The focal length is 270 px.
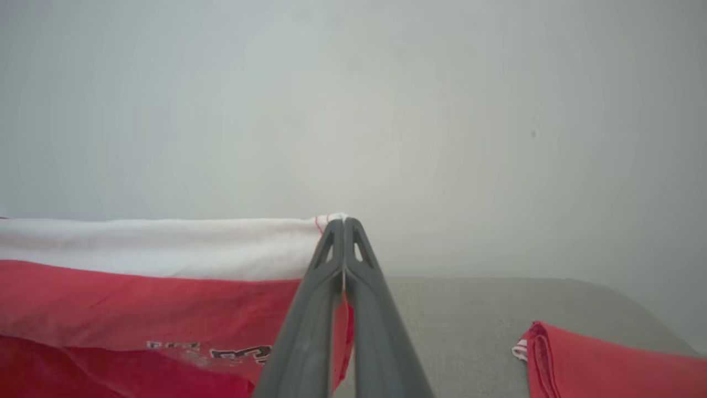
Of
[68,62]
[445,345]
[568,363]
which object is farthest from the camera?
[68,62]

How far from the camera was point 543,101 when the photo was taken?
1.450 ft

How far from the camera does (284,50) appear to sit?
0.497 m

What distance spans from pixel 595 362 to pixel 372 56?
0.509 meters

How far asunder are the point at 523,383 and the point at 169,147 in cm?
76.3

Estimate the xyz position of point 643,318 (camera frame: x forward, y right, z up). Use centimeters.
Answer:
(33.0, 37.4, -13.0)

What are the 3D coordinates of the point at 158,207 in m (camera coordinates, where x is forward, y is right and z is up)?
(0.680, -0.496, 0.029)

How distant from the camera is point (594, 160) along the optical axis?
454mm

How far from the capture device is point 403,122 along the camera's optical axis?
19.55 inches

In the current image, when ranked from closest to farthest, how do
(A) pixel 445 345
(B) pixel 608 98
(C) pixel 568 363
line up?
(C) pixel 568 363
(A) pixel 445 345
(B) pixel 608 98

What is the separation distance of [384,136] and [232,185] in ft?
1.177

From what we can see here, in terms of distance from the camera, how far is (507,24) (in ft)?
1.369

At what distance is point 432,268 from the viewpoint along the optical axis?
22.83 inches

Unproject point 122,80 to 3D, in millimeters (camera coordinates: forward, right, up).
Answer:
(587, -517, 307)

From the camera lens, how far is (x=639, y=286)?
0.505 metres

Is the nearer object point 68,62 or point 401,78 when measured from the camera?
point 401,78

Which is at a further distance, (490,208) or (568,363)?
(490,208)

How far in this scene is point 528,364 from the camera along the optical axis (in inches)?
10.18

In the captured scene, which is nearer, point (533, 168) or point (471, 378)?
point (471, 378)

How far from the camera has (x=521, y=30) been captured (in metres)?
0.416

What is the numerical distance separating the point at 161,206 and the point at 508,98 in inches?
31.57

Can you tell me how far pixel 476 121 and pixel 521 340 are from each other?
0.355 meters

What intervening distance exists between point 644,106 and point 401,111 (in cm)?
39.2
